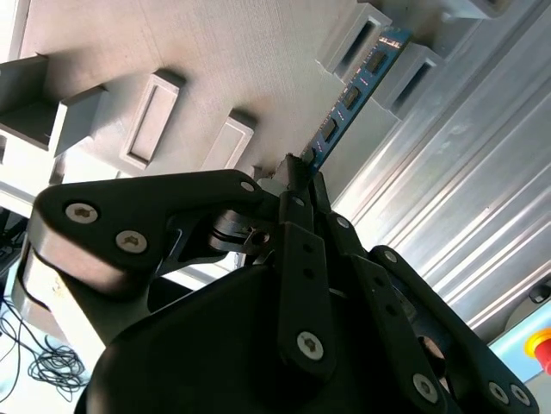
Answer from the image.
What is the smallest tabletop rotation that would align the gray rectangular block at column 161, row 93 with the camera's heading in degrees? 31 degrees.
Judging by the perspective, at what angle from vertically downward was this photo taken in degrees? 31 degrees.
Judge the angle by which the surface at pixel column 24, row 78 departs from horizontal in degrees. 86 degrees.
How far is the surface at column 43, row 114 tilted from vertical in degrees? 4 degrees.
